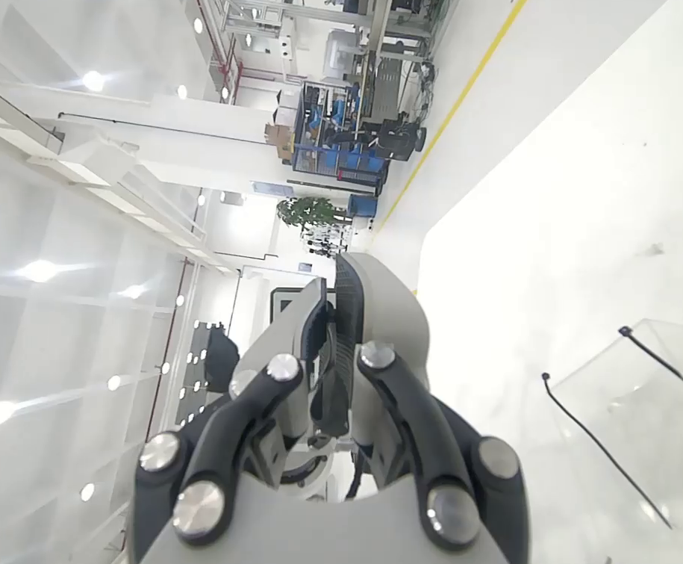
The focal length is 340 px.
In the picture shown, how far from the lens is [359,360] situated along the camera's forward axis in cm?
8.7

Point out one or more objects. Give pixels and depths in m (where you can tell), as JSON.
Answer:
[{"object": "counter", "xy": [569, 204], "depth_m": 0.311}, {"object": "clear tray", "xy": [590, 364]}]

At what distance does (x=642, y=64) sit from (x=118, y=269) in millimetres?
6433

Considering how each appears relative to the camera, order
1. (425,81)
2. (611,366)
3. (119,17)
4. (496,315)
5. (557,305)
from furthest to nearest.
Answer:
(119,17) → (425,81) → (496,315) → (557,305) → (611,366)

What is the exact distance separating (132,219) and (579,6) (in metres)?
6.083

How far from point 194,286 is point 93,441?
309.2 centimetres

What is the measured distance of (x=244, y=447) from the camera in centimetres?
7.1

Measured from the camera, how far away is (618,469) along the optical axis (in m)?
0.227

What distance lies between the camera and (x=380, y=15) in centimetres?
326.2

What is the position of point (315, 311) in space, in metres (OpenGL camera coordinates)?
(-0.009, -0.009, -0.109)

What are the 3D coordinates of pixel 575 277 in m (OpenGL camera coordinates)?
(0.198, 0.004, -0.290)

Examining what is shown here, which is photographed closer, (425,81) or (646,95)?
(646,95)

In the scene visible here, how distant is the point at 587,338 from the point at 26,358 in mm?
5795

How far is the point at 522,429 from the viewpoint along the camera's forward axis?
0.323m

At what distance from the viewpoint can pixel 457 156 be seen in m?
2.518

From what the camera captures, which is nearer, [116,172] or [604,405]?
[604,405]

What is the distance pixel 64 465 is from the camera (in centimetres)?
459.4

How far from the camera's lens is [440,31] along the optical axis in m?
3.392
